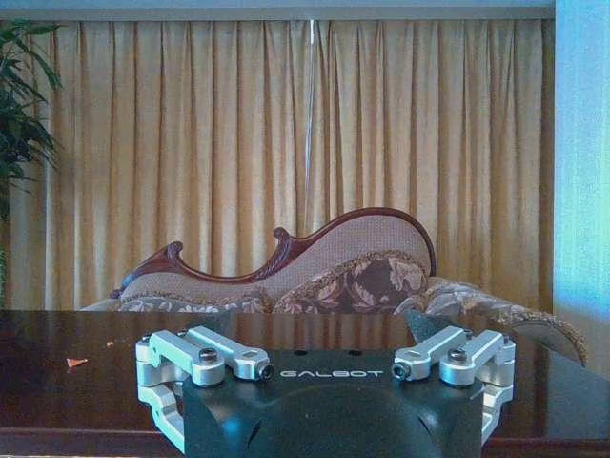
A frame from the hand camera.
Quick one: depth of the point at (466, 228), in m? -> The point at (466, 228) sits about 2.50m away.
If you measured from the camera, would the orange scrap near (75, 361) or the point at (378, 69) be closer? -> The orange scrap near (75, 361) is closest.
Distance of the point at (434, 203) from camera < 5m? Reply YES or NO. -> YES
